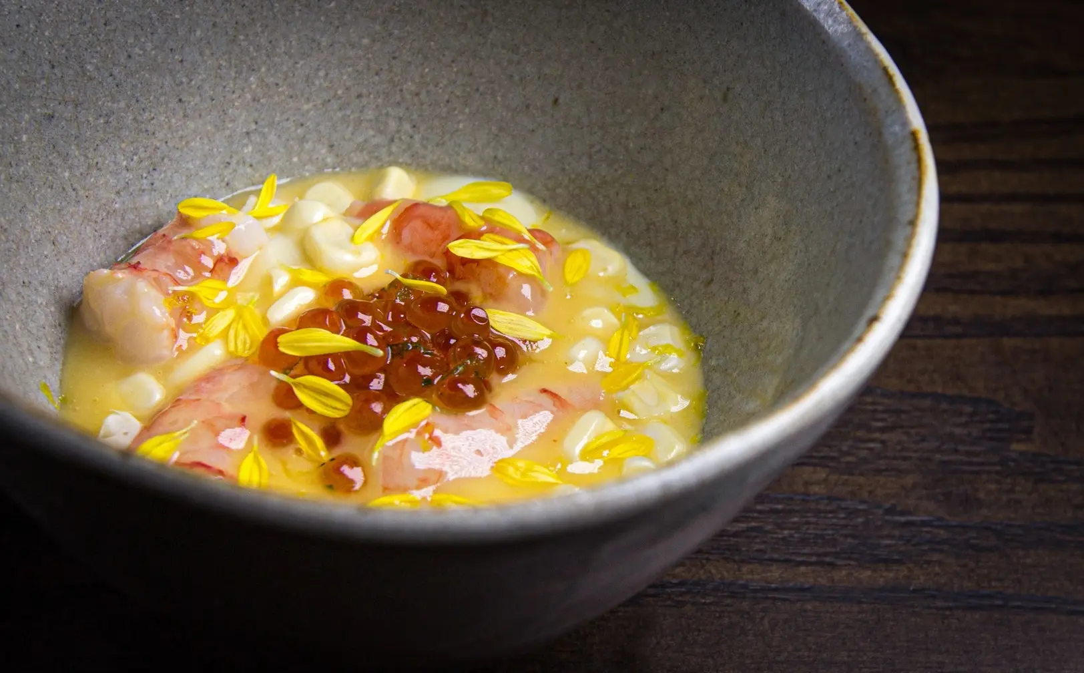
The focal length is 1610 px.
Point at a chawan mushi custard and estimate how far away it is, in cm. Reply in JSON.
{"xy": [385, 344], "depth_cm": 23.4}
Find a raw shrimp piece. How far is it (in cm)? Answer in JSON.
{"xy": [476, 438], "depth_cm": 22.5}
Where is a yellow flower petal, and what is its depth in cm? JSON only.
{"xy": [321, 342], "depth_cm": 23.0}
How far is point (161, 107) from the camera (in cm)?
25.9
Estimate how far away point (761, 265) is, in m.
0.244
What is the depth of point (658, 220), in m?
0.269
